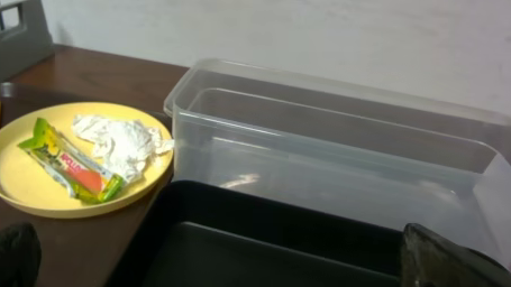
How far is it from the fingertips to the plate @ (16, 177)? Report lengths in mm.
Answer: 316
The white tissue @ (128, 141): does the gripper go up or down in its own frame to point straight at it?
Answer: down
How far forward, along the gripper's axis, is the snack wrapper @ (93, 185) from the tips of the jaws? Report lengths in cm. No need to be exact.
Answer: 21
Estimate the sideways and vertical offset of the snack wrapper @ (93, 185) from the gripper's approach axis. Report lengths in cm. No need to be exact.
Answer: left 11, then down 12
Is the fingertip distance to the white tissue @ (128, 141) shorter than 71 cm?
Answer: Yes.
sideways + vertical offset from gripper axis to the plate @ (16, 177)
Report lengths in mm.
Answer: left 191, then down 122
